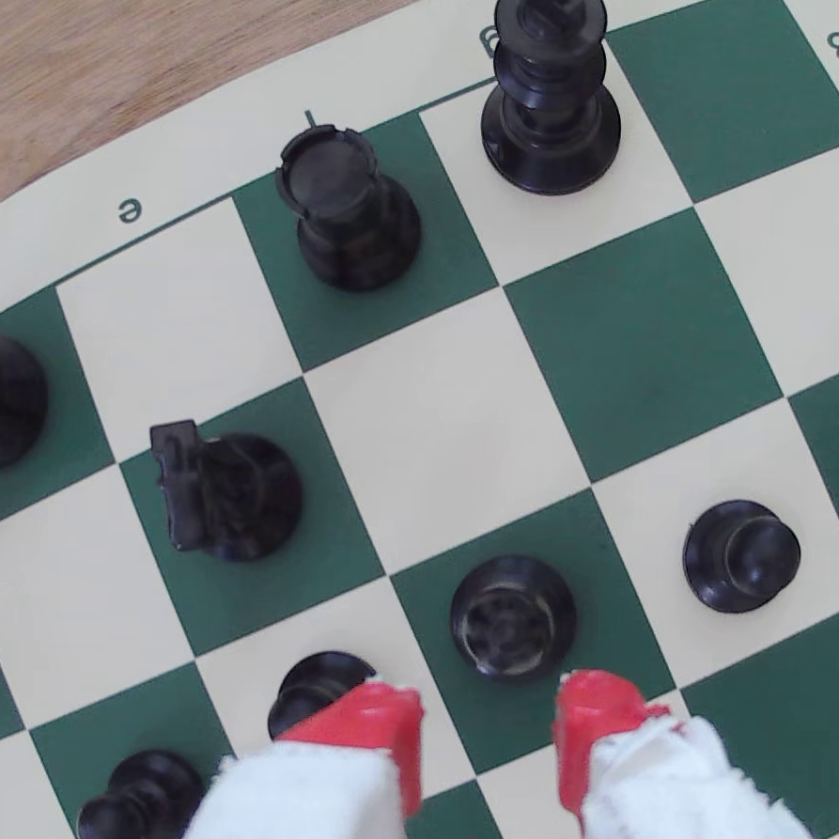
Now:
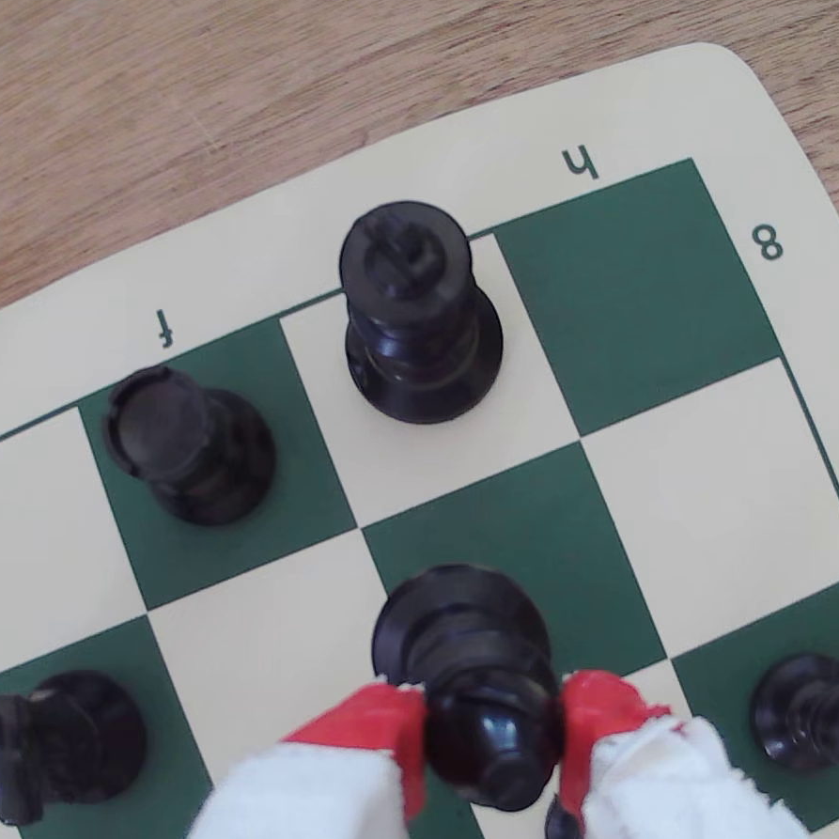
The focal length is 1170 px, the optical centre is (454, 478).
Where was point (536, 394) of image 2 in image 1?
[651, 170]
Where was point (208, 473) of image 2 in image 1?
[364, 227]
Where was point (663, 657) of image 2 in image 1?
[780, 395]
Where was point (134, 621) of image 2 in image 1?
[291, 383]
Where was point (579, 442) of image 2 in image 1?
[693, 208]
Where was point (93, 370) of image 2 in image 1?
[244, 166]
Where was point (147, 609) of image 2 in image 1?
[303, 371]
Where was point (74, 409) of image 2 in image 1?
[229, 198]
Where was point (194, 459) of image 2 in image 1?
[359, 203]
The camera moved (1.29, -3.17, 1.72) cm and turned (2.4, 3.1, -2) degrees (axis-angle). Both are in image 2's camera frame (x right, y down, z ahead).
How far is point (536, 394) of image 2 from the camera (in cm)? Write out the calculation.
Same point in image 1: (651, 170)
Lens distortion: too large to triangulate
Depth ≈ 18.1 cm
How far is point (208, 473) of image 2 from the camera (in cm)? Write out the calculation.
Same point in image 1: (364, 227)
Lens distortion: small
Without the rotation = (364, 227) rotated by (-2.4, -3.1, 2) degrees = (309, 273)
Disparity in y = 273 - 473 = -200 px
Pixels from centre = 273 - 478 = -205 px
Depth = (focal length * move down - pixels from centre * move ahead) / disparity = (1170 * (-3.17) - (-205) * 1.72) / (-200) = (-3708.9 - (-352.6)) / (-200) = -3356.3 / (-200) = 16.8 cm
